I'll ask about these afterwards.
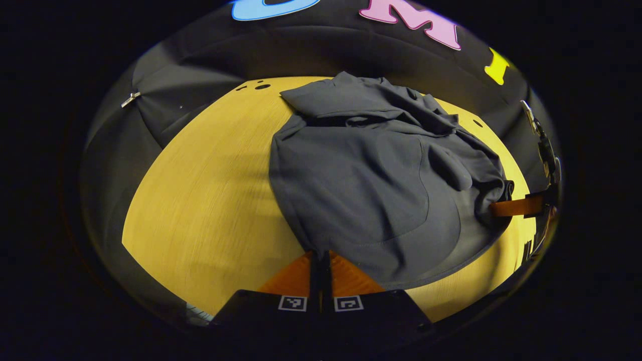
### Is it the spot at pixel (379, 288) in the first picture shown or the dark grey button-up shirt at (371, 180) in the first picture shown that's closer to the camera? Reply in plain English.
Should be the spot at pixel (379, 288) in the first picture shown.

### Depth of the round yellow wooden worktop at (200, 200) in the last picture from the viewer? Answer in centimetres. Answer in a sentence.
I'd estimate 17.2 centimetres.

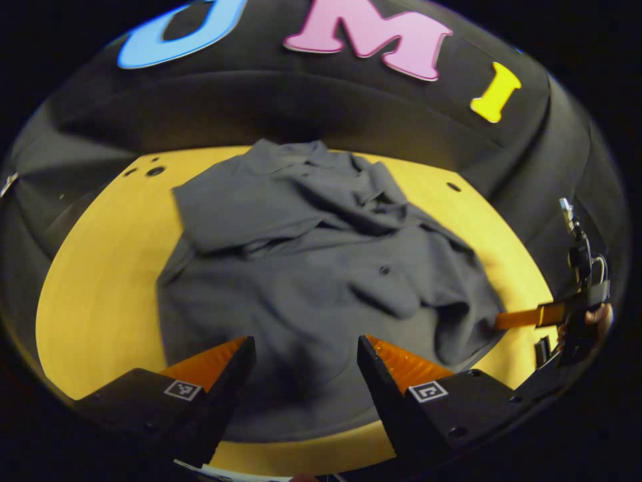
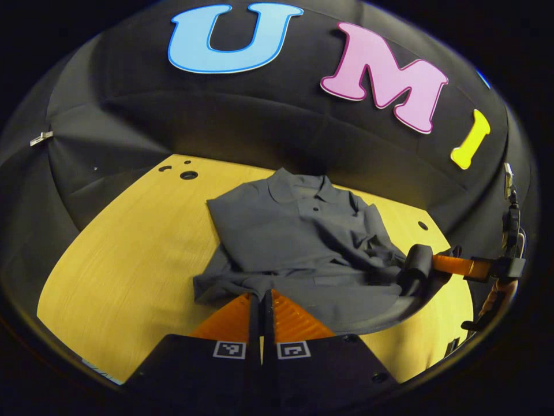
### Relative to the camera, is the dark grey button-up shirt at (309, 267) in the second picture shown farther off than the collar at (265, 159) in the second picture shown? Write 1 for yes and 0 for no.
0

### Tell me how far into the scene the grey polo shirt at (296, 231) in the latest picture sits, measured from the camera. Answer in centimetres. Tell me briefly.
Around 30.2 centimetres.

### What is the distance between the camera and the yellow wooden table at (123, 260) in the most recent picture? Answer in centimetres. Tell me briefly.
Estimated at 22.3 centimetres.

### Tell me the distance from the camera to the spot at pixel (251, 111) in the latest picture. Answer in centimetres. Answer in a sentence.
The camera is 41.8 centimetres from the spot at pixel (251, 111) in the latest picture.

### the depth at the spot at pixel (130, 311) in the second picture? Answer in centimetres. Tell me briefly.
Approximately 16.6 centimetres.

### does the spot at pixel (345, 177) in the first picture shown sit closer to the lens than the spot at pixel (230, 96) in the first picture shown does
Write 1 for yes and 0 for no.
1

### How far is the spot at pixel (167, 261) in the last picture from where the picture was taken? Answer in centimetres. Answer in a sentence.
The spot at pixel (167, 261) in the last picture sits about 25.4 centimetres away.

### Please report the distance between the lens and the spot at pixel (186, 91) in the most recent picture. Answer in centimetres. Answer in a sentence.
It's 35.5 centimetres away.

